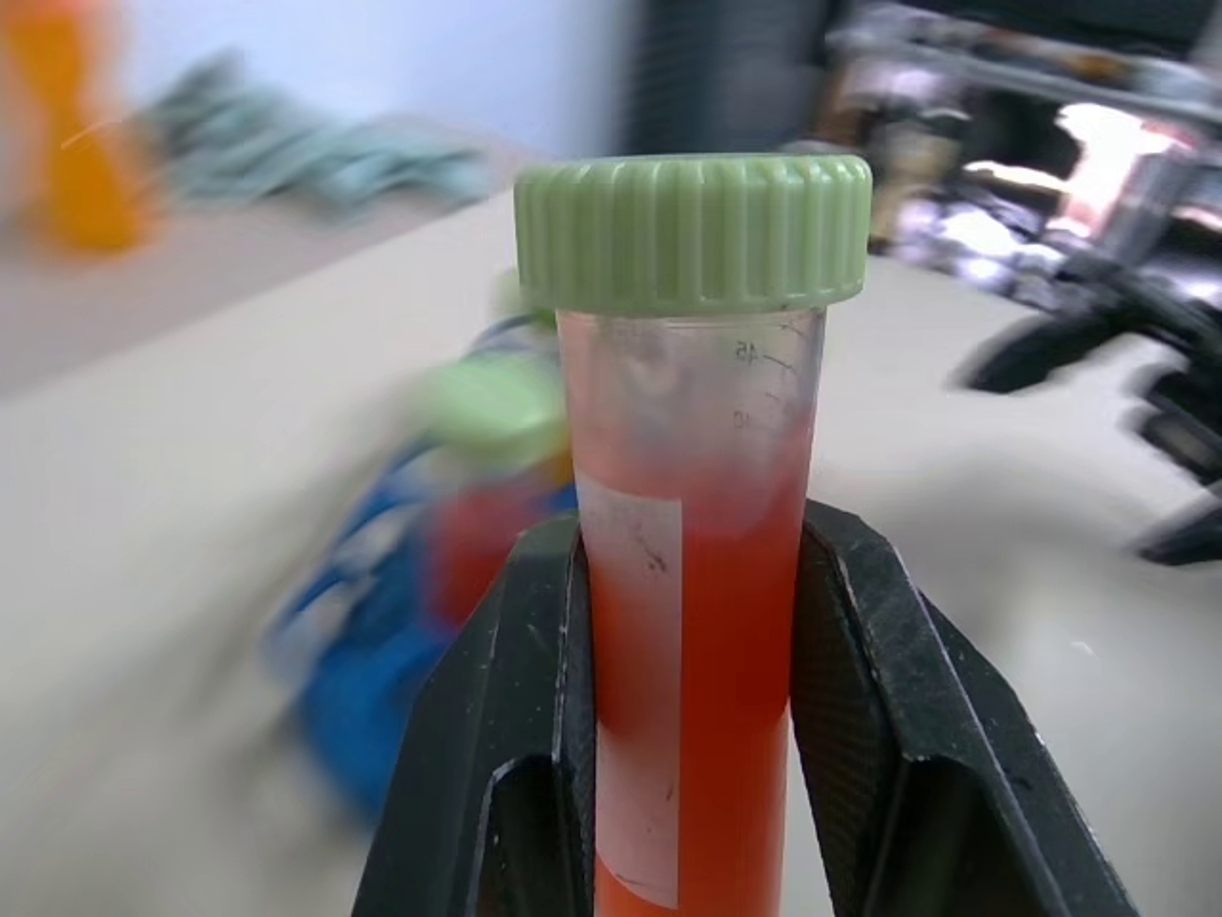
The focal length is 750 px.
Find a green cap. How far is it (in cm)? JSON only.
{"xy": [663, 234], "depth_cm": 6.4}
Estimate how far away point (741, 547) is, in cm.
7.4
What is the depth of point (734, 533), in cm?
7.4
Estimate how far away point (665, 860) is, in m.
0.090
